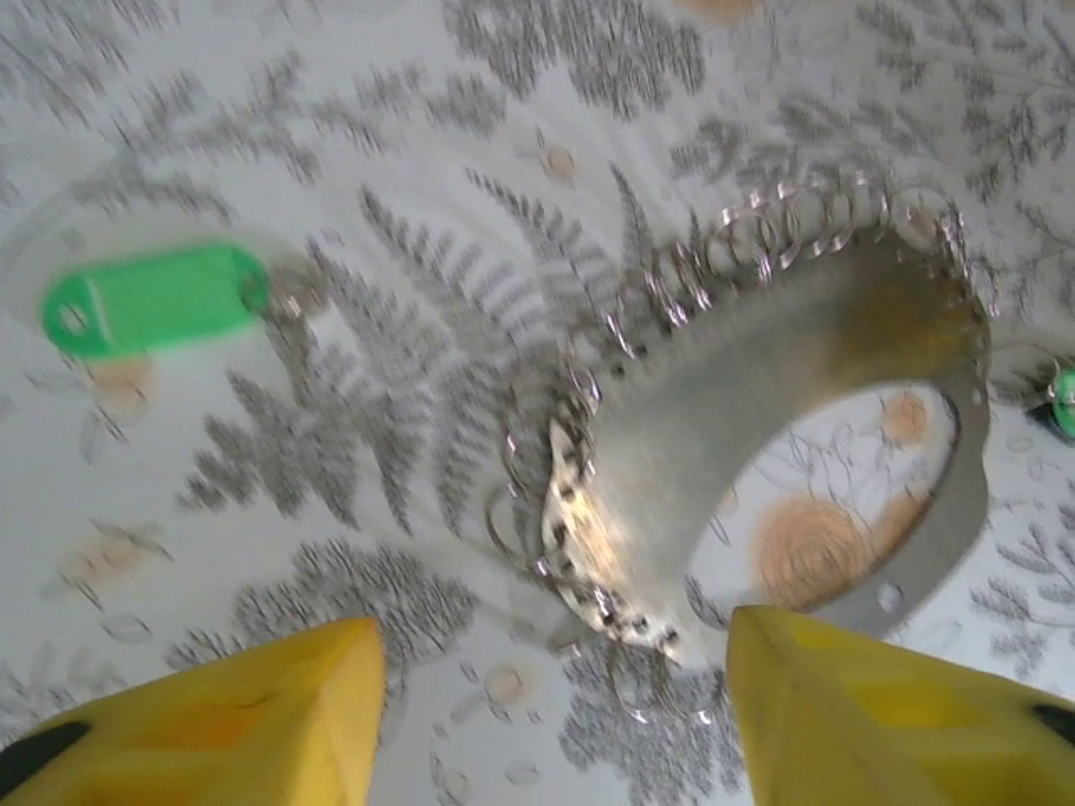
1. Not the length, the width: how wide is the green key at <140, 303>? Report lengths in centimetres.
2.2 centimetres
